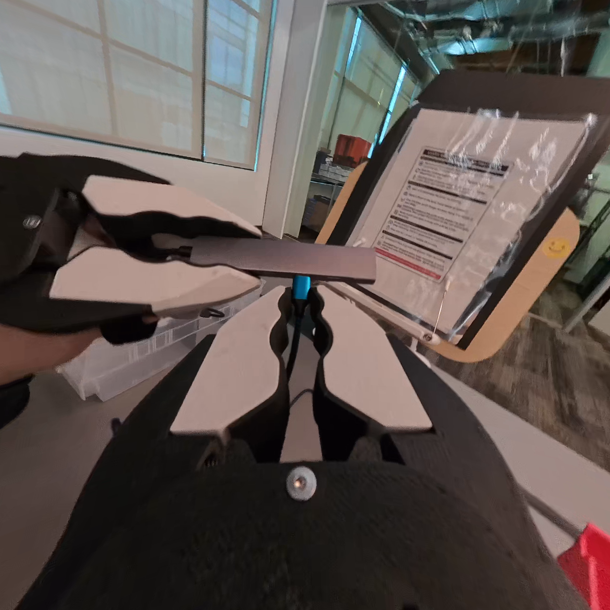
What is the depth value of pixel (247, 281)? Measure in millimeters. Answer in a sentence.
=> The z-distance from the camera to pixel (247, 281) is 141 millimeters.
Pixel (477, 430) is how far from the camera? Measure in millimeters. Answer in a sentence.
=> The z-distance from the camera to pixel (477, 430) is 63 millimeters.
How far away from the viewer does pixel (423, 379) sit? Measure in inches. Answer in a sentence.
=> The distance between the lens and pixel (423, 379) is 3.0 inches.
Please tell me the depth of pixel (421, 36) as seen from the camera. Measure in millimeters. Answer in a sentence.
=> Pixel (421, 36) lies at roughly 3260 millimeters from the camera.
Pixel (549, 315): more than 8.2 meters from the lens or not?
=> nope
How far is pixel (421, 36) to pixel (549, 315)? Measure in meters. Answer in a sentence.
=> The vector from pixel (421, 36) to pixel (549, 315) has a length of 3.941 meters.
